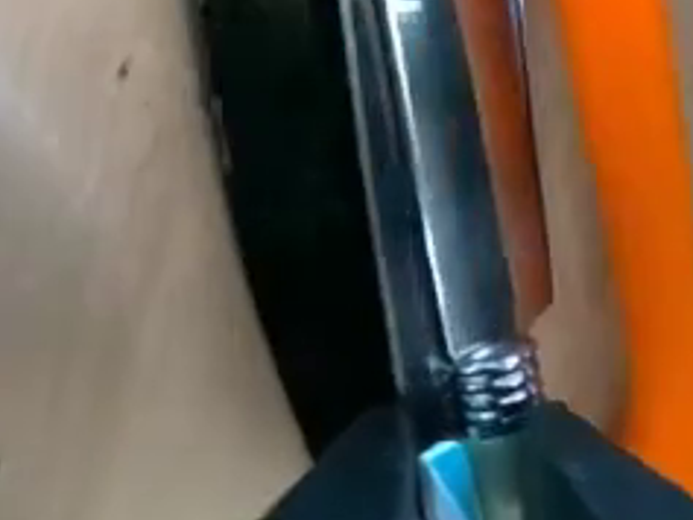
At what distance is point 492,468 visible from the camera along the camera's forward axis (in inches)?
3.92

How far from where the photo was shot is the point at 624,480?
0.082 m

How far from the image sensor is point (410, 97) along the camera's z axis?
0.092 meters

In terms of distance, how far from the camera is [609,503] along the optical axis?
7.7 cm

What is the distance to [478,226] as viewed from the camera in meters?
0.094

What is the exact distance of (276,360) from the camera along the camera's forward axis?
0.102 m

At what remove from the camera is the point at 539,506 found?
8.8cm

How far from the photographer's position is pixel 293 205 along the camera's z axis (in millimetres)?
97

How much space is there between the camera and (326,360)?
102mm
